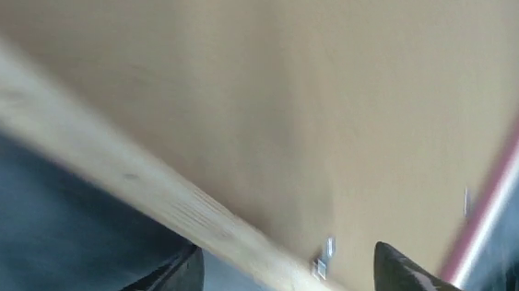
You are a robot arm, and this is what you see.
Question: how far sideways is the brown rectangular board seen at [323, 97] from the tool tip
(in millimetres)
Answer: Right: 15 millimetres.

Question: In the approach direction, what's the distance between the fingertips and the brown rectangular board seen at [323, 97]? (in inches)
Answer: Approximately 2.6 inches.

